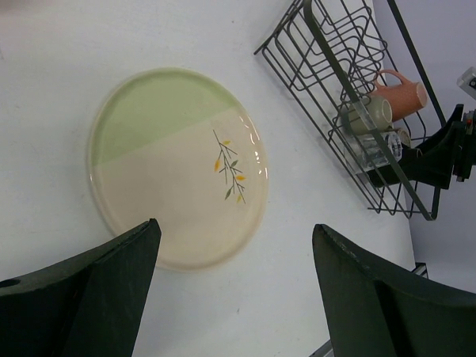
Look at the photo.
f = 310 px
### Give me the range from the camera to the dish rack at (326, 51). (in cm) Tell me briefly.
The dish rack is at a depth of 33.7 cm.

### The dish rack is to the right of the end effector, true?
yes

